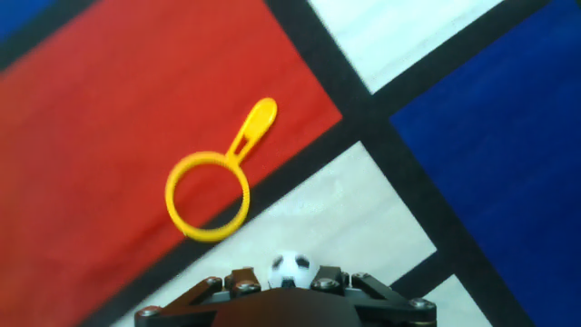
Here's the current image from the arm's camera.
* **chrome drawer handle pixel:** no chrome drawer handle visible
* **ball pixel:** (292, 267)
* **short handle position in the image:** (253, 126)
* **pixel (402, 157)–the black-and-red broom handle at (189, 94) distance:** no black-and-red broom handle in this image
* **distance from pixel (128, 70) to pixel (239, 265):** 16 centimeters
